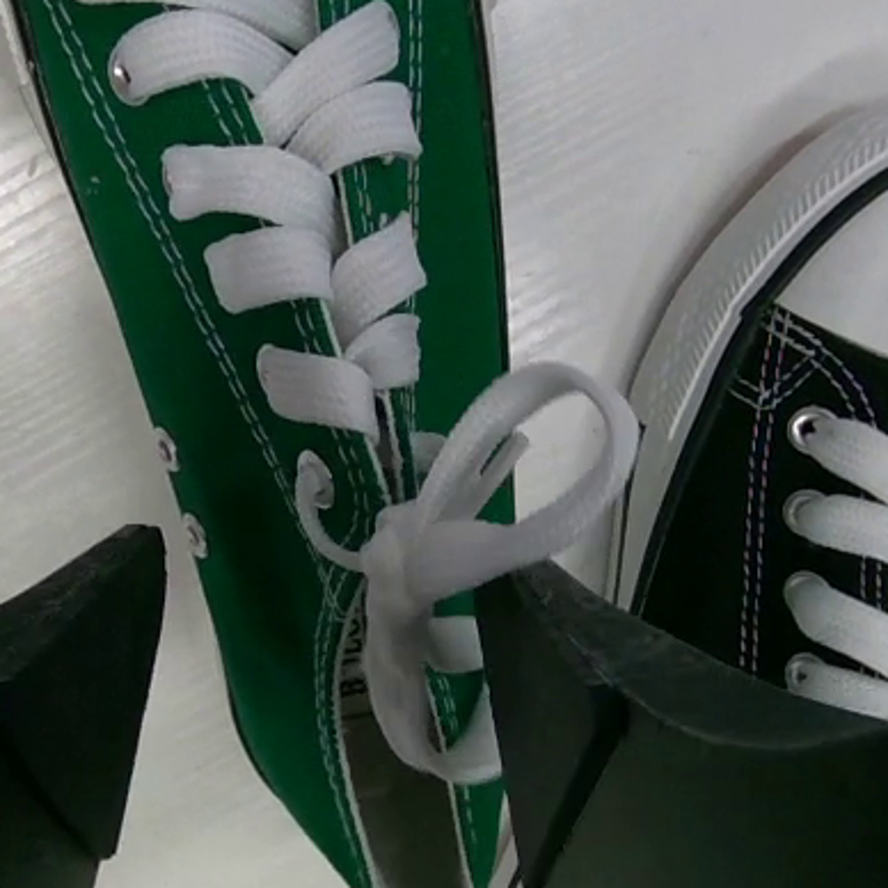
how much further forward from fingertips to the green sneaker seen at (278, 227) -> Approximately 2.4 centimeters.
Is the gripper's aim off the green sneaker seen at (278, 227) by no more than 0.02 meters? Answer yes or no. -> no
